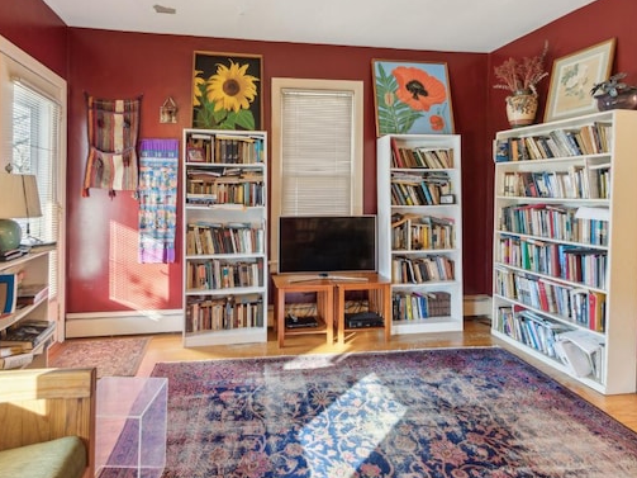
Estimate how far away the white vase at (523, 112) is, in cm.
351.0
